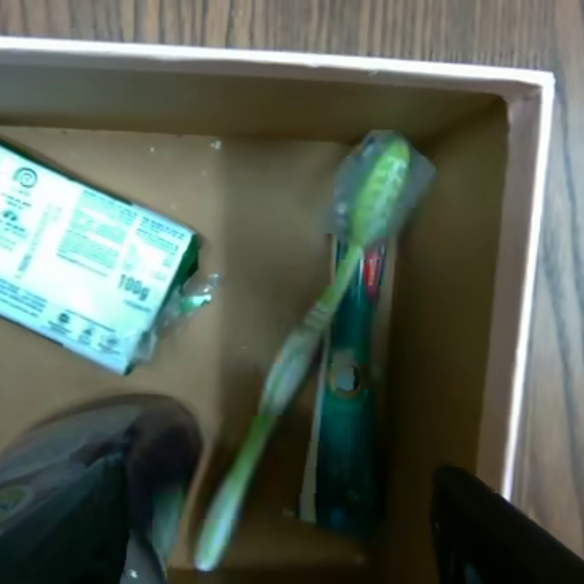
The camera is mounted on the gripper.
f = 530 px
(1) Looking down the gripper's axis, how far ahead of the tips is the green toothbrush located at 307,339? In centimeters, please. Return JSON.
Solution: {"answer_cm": 10.4}
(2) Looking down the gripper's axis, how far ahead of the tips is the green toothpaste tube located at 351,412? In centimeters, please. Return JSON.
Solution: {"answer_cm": 8.8}
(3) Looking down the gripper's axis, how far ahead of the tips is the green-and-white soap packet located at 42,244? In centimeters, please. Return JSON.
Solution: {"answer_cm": 9.4}
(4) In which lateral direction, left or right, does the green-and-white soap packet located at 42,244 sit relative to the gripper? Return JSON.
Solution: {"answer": "left"}
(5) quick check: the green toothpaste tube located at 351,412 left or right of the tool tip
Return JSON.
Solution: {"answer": "right"}
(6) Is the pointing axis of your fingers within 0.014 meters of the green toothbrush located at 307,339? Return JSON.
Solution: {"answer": false}
